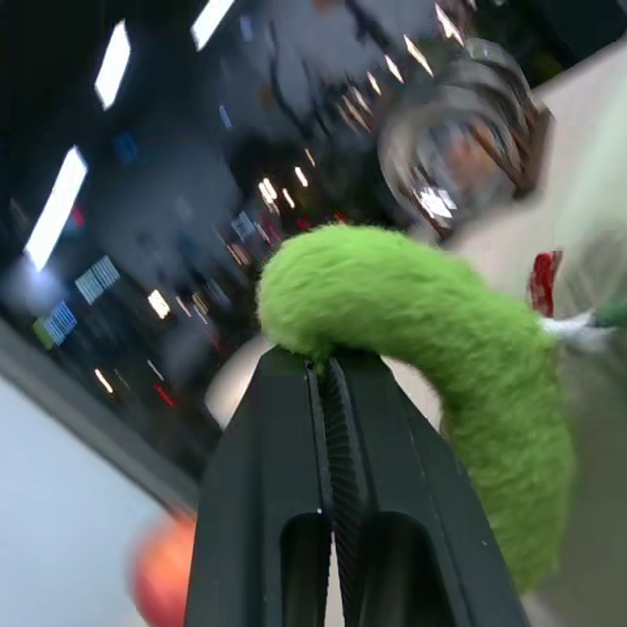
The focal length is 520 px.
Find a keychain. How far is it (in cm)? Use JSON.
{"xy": [470, 340], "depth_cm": 8.1}
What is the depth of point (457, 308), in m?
0.082
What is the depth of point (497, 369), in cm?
8.2
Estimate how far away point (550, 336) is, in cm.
8.7
